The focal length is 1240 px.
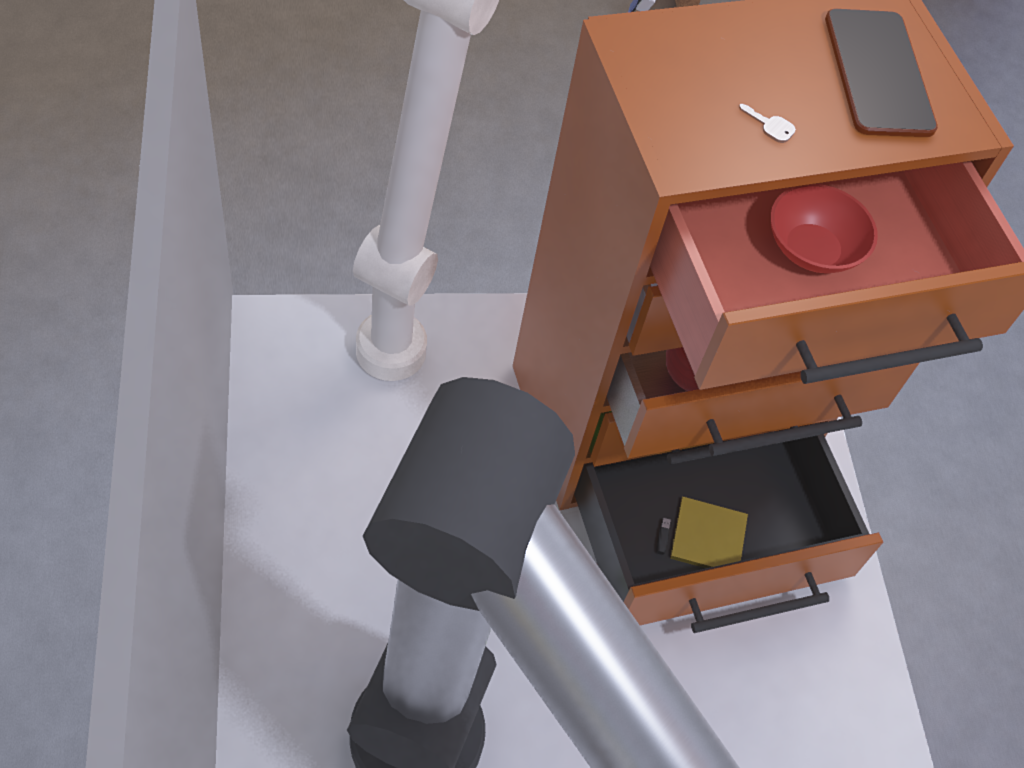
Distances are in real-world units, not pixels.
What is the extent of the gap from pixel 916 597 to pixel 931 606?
0.094 feet

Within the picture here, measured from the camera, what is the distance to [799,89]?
3.409 feet

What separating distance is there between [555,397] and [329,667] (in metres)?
0.368

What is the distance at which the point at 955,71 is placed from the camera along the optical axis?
42.21 inches

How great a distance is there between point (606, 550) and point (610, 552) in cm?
1.3

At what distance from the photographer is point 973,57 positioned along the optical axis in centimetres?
292.9

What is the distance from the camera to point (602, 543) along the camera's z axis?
133.1 cm

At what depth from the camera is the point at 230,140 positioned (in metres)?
2.534

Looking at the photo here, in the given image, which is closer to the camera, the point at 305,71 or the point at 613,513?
the point at 613,513

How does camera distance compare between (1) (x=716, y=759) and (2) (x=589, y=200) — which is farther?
(2) (x=589, y=200)

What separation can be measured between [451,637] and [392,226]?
52.3cm

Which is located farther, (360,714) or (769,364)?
(360,714)

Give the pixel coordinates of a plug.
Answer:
(663, 537)

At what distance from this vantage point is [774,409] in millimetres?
1190

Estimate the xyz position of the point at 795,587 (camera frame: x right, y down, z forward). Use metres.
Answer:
(0.311, 0.223, 1.364)

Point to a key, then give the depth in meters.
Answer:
(772,125), 1.008 meters

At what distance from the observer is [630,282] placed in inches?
41.43

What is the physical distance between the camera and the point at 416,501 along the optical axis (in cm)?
73.9

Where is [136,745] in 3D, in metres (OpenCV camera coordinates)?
(-0.224, 0.215, 0.741)
